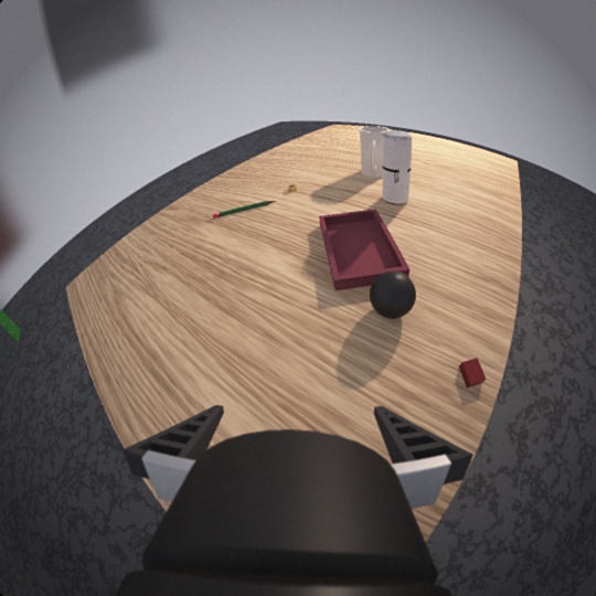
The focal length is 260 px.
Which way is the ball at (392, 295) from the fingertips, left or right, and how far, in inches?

3.6 inches to the right

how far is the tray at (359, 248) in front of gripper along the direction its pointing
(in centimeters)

About 25.6 centimeters

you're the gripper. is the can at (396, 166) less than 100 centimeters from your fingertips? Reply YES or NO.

YES

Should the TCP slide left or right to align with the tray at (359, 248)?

Right

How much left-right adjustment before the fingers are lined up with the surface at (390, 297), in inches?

3.5 inches to the right

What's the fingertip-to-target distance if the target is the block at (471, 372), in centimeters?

About 19.1 centimeters

